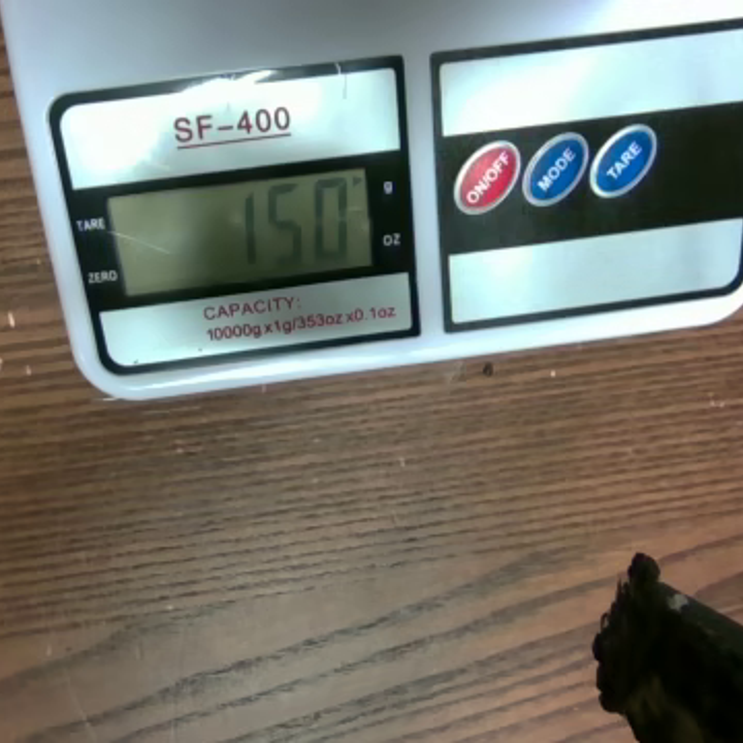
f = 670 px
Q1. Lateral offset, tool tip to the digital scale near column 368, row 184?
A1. right 13 millimeters

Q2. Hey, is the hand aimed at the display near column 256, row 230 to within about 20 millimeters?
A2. nope

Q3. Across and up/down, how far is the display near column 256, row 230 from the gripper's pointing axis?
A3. left 9 millimeters, then up 39 millimeters

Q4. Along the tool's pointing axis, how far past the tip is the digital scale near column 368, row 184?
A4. roughly 67 millimeters

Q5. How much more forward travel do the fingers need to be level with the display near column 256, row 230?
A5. roughly 64 millimeters

